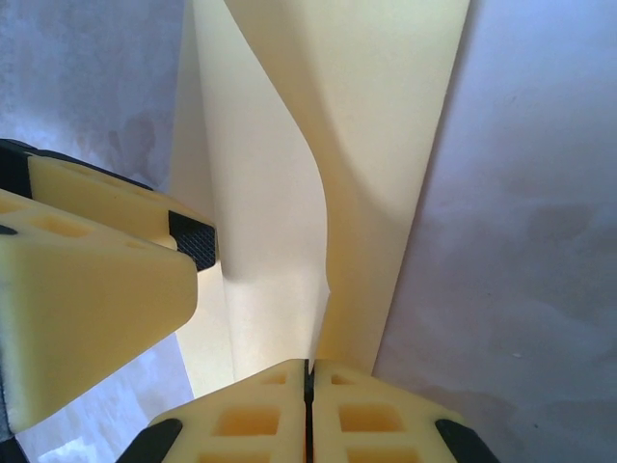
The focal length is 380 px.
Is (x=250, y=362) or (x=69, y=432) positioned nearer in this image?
(x=250, y=362)

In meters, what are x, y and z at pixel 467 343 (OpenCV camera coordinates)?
(0.033, 0.023, 0.079)

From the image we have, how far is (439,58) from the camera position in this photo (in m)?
0.077

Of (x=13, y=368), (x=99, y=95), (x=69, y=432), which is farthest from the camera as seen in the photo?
(x=69, y=432)

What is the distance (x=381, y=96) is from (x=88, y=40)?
0.524ft

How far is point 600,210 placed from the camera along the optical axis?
6.3 cm

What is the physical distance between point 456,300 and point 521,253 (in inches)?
0.63

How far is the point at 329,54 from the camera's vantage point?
9.3cm

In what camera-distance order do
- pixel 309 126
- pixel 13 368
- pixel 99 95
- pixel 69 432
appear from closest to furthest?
pixel 13 368
pixel 309 126
pixel 99 95
pixel 69 432

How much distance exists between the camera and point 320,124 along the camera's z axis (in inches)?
3.81

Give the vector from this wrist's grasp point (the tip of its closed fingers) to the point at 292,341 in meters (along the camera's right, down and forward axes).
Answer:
(-0.005, -0.005, 0.015)

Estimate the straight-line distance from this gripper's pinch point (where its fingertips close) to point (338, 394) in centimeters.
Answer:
2.2

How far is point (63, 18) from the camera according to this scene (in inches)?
7.42

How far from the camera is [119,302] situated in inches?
2.92

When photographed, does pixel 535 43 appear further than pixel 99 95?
No

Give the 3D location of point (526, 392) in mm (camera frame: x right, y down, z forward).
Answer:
(42, 30, 73)

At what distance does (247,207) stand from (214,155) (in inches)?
0.91

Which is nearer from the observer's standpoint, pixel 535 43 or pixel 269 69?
pixel 535 43

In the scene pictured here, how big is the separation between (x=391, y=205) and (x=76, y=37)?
18.4 centimetres

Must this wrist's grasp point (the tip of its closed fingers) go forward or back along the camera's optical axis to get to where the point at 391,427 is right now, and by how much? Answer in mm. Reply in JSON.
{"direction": "back", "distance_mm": 24}

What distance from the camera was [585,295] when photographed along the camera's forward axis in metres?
0.065

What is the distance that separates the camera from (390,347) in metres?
0.090

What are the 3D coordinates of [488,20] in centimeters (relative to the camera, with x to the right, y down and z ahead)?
(3.4, -4.0, 7.0)

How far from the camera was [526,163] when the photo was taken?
69 millimetres

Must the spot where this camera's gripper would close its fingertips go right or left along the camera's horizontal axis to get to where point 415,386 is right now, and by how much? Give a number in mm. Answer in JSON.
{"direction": "right", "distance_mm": 24}

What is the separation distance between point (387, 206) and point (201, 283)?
7.9 cm
